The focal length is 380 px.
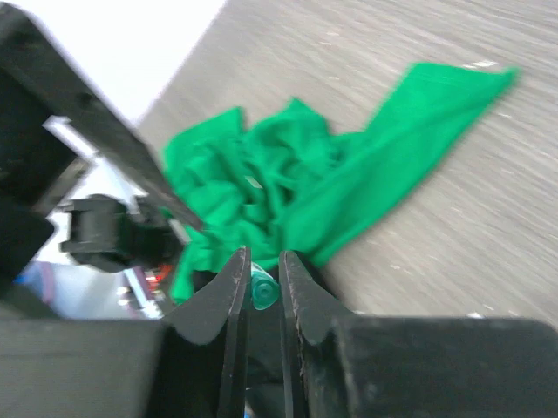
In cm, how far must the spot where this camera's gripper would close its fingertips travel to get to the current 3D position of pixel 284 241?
26.3

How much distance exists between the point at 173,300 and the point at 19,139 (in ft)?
1.232

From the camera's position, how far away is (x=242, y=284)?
0.346 feet

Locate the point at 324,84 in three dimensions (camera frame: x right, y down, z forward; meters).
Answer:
(0.056, -0.154, 0.468)

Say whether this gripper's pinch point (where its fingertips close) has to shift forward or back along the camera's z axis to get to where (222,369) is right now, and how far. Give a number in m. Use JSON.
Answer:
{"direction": "back", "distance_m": 0.086}

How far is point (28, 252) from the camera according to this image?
19.8 cm

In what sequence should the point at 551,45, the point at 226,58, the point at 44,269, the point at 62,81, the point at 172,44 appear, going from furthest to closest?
1. the point at 44,269
2. the point at 172,44
3. the point at 226,58
4. the point at 551,45
5. the point at 62,81

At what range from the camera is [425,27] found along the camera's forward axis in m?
0.412

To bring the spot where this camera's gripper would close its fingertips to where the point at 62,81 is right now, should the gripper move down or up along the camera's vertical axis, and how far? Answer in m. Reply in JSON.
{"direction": "up", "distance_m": 0.075}

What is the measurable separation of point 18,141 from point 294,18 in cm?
44.3

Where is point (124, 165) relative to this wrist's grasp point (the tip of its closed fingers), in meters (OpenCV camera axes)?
(-0.067, -0.040, 0.027)

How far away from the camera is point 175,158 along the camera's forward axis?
1.883ft

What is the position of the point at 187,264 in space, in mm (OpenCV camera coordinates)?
(-115, 70, 470)

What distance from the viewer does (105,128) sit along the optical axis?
0.173 meters

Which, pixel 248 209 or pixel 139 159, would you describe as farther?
pixel 248 209

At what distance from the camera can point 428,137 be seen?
368 mm

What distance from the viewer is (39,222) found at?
19.8cm

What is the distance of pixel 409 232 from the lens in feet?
1.212

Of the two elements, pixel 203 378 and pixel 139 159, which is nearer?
pixel 203 378

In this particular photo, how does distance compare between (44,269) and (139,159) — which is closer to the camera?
(139,159)

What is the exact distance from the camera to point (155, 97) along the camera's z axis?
0.721 m

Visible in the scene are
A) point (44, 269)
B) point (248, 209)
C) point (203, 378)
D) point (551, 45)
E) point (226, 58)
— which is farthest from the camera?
point (44, 269)

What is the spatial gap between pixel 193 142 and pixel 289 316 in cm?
49.9

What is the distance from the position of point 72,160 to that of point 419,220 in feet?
0.985

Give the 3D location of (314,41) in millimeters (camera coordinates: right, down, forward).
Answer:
(46, -219, 494)

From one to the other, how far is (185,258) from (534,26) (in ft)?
1.448

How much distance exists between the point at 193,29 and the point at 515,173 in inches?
21.99
